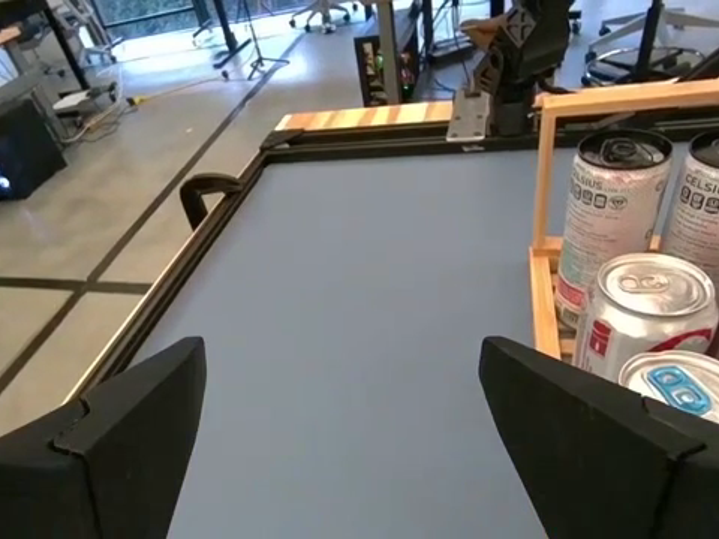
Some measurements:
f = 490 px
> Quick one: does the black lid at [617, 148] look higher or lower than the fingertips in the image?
In the image, the black lid at [617, 148] appears higher than the fingertips.
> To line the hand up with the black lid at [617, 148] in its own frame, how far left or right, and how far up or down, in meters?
The alignment correction needed for the black lid at [617, 148] in the gripper frame is 0.211 meters to the right and 0.023 meters up.
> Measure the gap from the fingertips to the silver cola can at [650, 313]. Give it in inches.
Approximately 9.3 inches.
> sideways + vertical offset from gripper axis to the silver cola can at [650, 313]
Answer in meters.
It's 0.181 meters to the right and 0.054 meters down.
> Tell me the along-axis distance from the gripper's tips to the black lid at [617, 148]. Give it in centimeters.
24.7 centimeters.
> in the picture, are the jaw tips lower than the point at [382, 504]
No.
